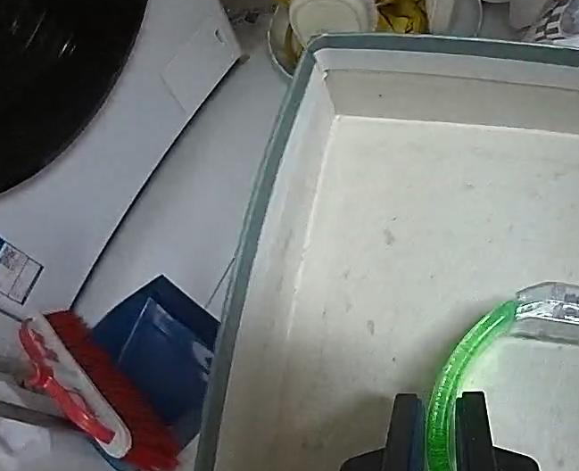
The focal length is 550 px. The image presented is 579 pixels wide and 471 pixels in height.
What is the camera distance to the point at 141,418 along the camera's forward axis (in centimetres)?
65.1

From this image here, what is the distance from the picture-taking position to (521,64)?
141mm

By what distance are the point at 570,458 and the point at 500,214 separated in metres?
0.073

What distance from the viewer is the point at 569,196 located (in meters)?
0.148

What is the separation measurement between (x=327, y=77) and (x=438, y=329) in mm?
82

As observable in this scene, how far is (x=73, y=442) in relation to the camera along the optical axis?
659 mm

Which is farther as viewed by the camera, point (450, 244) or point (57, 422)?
point (57, 422)

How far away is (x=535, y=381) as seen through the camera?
128mm

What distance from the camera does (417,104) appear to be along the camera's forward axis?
0.167 m

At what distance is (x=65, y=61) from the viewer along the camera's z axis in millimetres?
666

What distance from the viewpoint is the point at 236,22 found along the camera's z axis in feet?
3.537

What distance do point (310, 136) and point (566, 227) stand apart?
0.080 m

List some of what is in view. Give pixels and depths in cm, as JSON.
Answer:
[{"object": "white box tray", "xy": [436, 230], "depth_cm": 15.5}]

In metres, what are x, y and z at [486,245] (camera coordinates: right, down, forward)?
(0.056, 0.003, 0.149)

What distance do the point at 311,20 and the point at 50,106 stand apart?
14.85 inches

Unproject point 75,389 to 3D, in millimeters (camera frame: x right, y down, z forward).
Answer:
(-268, 175, 615)

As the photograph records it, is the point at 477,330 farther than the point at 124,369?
No

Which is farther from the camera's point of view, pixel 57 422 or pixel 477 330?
pixel 57 422
